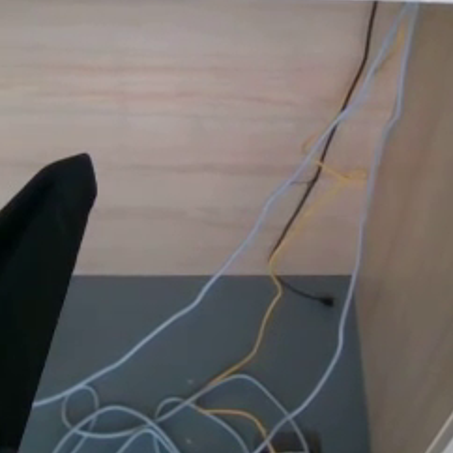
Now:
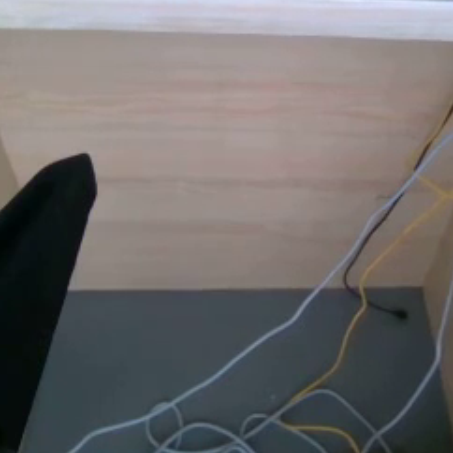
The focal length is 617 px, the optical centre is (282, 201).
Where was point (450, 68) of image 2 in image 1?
[342, 50]
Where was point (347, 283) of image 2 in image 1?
[273, 270]
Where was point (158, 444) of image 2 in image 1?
[71, 426]
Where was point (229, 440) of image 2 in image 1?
[141, 423]
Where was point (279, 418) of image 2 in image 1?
[194, 402]
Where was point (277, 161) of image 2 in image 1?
[184, 146]
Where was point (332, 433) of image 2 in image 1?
[241, 416]
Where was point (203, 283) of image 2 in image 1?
[131, 269]
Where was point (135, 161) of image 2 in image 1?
[44, 145]
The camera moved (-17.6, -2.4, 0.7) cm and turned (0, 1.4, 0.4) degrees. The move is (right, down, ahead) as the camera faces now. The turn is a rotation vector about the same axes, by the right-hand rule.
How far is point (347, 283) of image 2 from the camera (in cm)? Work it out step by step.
Same point in image 1: (273, 270)
Lens distortion: small
Without the rotation = (273, 270) rotated by (0, -1.4, -0.4) degrees = (258, 270)
Shift in x = 258 - 347 = -89 px
Pixels from centre = 258 - 282 = -24 px
Depth = (focal length * move right - pixels from centre * move ahead) / shift = (617 * (-17.6) - (-24) * 0.7) / (-89) = (-10859.2 - (-16.8)) / (-89) = -10842.4 / (-89) = 121.8 cm
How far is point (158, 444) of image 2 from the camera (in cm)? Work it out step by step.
Same point in image 1: (71, 426)
Lens distortion: small
Without the rotation = (71, 426) rotated by (0, -1.4, -0.4) degrees = (56, 429)
Shift in x = 56 - 158 = -102 px
Pixels from centre = 56 - 282 = -226 px
Depth = (focal length * move right - pixels from centre * move ahead) / shift = (617 * (-17.6) - (-226) * 0.7) / (-102) = (-10859.2 - (-158.2)) / (-102) = -10701 / (-102) = 104.9 cm
